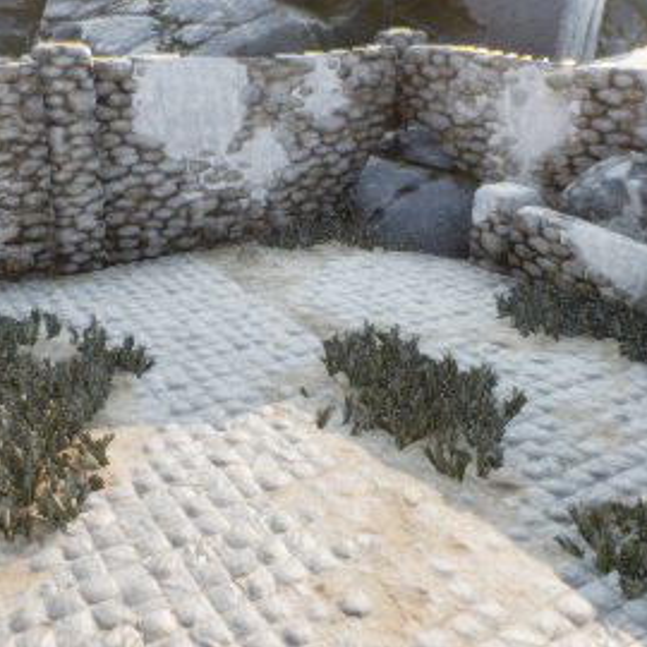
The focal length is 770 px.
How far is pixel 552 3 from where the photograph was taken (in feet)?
45.6

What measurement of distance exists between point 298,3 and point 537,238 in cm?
861

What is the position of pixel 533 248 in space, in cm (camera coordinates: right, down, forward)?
(286, -110, 1101)

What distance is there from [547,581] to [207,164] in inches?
318

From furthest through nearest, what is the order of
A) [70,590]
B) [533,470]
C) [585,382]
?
[585,382] > [533,470] > [70,590]

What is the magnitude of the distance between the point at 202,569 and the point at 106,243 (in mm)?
6767

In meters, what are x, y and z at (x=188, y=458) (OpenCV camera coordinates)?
(-1.25, 1.19, 6.90)

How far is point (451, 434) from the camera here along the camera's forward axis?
7.10m

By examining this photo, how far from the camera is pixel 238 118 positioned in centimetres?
1172

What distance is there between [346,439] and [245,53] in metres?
9.06

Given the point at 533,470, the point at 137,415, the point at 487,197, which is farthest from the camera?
the point at 487,197

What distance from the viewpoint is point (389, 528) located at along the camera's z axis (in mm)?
6201

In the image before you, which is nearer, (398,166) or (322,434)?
(322,434)

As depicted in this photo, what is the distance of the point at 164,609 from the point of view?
5.29m

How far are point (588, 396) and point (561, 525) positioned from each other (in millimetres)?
2265

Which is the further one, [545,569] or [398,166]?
[398,166]

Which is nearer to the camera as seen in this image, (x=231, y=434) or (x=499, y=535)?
(x=499, y=535)

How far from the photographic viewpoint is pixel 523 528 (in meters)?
6.30

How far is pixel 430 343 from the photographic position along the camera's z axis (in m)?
9.28

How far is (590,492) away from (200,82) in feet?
25.6

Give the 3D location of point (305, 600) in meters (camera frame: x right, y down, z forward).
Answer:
(-0.16, 1.88, 5.46)

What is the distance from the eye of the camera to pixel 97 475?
6.37 m

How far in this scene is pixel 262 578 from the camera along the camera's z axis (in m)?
5.62
